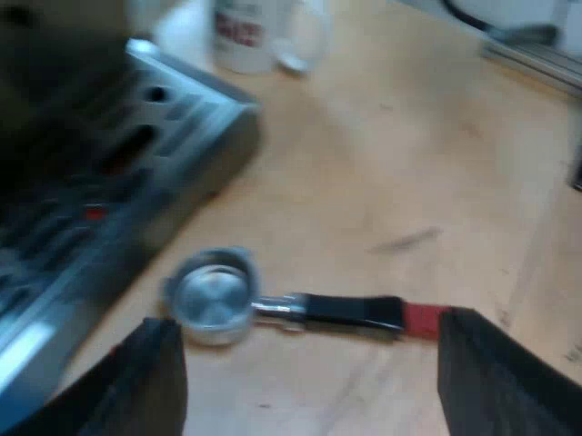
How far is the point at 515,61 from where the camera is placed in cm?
59.0

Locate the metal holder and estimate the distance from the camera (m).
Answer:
(273, 305), 0.376 m

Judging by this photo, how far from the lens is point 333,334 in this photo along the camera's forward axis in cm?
38.9

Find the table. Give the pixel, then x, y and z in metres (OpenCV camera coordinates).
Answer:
(392, 163), at (0.084, -0.061, 0.492)

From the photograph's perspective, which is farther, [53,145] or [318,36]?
[318,36]

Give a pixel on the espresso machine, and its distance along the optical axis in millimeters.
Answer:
(109,182), 368 millimeters

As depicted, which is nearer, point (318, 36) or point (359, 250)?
point (359, 250)

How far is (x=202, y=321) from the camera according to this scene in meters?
0.366

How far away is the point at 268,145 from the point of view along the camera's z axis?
48.3 centimetres

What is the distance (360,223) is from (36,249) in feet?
0.781

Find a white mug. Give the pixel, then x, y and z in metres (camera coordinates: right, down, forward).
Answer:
(246, 32), at (-0.046, -0.179, 0.498)

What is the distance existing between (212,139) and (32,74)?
0.128m

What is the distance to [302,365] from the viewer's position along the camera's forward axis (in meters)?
0.373

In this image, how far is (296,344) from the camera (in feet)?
1.251

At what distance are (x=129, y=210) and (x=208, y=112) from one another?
0.105m

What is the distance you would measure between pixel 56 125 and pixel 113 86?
2.14 inches

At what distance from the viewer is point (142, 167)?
0.378m

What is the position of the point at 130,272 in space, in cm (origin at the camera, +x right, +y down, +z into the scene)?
(-11.1, 2.7, 36.5)

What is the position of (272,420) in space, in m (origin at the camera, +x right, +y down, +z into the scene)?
(-0.016, 0.119, 0.350)

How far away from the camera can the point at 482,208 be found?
0.477 meters

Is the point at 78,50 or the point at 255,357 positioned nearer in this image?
the point at 255,357
